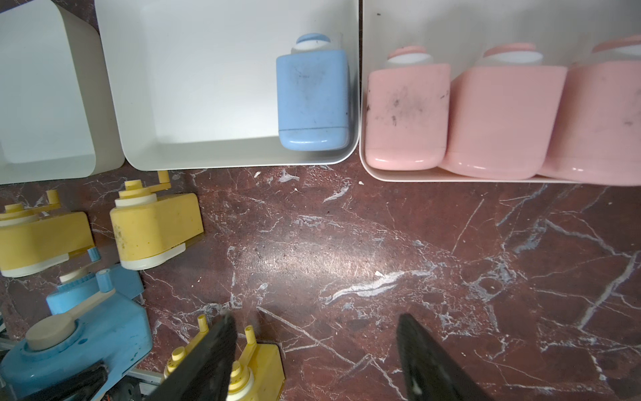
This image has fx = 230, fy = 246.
Someone sharing the camera's viewpoint is told to glance toward the white tray at x=192, y=53. With 12 o'clock straight ahead, should they glance nearer 9 o'clock or 3 o'clock?
9 o'clock

To reach the white tray at x=192, y=53 from the image centre, should the gripper move away from or towards the image's left edge?
towards

As the camera sees it, are both 'the gripper isn't right of the end pink sharpener at x=408, y=89' and 'the end pink sharpener at x=408, y=89 isn't left of the gripper' true?
yes

